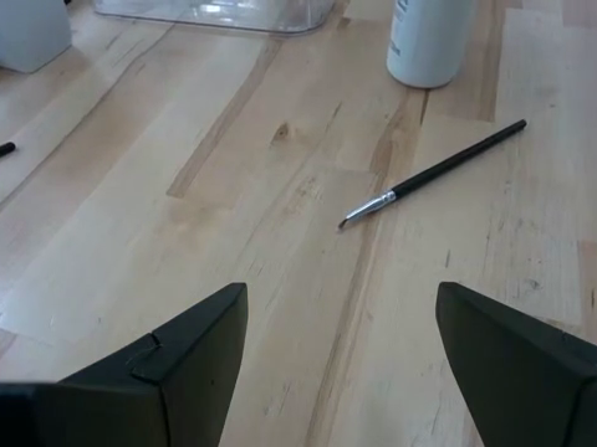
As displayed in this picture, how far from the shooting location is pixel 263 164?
23.7cm

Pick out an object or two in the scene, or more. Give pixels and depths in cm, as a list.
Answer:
- thin dark brush (435, 173): 21.8 cm

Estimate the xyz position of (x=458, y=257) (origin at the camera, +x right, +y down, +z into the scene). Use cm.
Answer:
(7.6, 1.6, 18.9)

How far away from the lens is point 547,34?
0.979ft

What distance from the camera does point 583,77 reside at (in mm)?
264

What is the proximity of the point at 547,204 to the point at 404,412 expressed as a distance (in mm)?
132

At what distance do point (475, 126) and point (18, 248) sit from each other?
268 mm

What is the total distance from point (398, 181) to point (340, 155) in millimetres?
38

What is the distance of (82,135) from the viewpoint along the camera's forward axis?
10.50 inches

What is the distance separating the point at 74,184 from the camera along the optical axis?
240 mm

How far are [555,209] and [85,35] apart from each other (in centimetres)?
38.1

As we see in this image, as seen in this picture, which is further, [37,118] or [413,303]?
[37,118]

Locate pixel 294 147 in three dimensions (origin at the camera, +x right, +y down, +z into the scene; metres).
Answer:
(-0.002, -0.046, 0.244)

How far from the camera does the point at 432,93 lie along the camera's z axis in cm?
26.5

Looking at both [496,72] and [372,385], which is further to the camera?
[496,72]

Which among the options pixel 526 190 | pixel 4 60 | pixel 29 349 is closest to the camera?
pixel 29 349

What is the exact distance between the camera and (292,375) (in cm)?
16.3

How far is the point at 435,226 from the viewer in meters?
0.200
